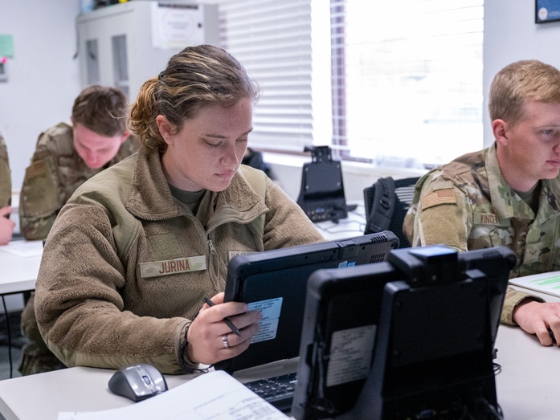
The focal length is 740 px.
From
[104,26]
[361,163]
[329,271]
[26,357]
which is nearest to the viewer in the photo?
[329,271]

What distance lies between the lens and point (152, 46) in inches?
181

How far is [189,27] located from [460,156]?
3.04 metres

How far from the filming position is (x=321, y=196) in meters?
3.19

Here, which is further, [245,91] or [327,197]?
[327,197]

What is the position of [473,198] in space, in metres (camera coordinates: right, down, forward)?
(0.51, -0.03, 1.92)

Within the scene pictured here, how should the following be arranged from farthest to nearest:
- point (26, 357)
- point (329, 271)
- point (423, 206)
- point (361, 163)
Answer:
point (361, 163) → point (26, 357) → point (423, 206) → point (329, 271)

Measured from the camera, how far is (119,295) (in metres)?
1.45

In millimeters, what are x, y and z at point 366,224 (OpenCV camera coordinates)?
(292, 49, 2473)

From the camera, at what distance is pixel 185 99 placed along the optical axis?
1507 mm

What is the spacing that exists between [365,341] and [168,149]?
0.78 metres

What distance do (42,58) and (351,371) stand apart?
4.65m

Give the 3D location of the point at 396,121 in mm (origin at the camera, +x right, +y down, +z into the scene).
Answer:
(564, -428, 3561)

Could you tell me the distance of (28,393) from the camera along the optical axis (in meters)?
1.28

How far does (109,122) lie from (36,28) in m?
2.47

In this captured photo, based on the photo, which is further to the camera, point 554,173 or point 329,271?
point 554,173

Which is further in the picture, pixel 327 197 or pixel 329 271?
pixel 327 197

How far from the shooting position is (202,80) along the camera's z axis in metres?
1.50

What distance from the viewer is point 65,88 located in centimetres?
524

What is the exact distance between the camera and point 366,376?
1.00 meters

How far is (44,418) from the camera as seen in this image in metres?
1.17

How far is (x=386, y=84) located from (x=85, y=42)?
2.50 m

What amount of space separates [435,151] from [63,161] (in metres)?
1.65
